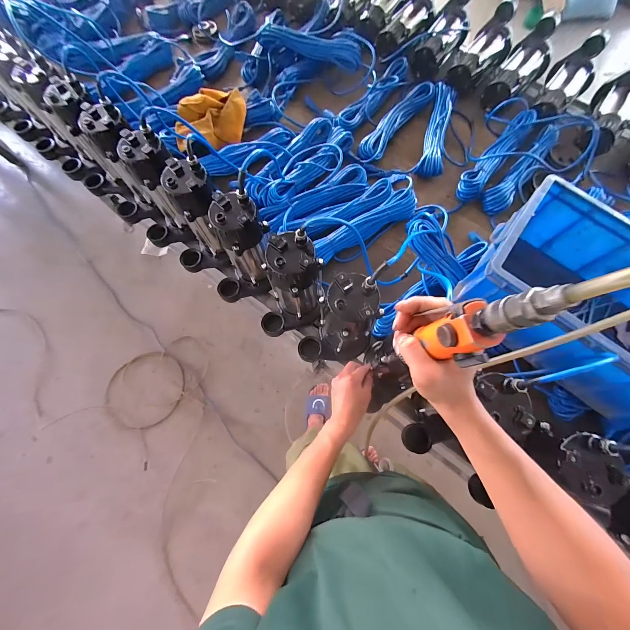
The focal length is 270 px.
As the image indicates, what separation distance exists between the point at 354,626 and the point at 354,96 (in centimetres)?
121.4

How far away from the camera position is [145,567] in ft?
3.83

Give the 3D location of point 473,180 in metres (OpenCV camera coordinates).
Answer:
(0.431, -0.366, 0.742)

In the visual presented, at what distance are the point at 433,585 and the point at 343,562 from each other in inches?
3.67

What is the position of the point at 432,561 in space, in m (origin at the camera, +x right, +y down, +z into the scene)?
(0.120, 0.252, 0.276)

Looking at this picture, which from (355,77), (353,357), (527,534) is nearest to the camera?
(527,534)

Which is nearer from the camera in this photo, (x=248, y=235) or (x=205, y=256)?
(x=248, y=235)

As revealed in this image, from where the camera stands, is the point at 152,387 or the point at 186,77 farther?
the point at 152,387

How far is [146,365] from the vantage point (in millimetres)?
1422

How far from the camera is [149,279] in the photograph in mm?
1623

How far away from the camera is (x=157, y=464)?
1278 mm

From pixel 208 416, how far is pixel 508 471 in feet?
4.39

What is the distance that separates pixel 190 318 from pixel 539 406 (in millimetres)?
1494

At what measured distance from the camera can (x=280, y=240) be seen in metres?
0.47

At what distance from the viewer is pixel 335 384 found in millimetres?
529

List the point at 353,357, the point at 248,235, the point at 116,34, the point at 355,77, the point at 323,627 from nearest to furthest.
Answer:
the point at 323,627 < the point at 248,235 < the point at 353,357 < the point at 355,77 < the point at 116,34

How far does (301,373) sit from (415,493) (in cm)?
103.0

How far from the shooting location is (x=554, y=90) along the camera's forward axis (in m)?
0.81

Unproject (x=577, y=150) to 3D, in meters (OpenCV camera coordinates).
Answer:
(0.766, -0.479, 0.794)

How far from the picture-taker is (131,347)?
140.6 centimetres

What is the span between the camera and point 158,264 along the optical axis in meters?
1.68

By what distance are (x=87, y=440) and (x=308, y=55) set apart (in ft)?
5.87

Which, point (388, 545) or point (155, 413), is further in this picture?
point (155, 413)
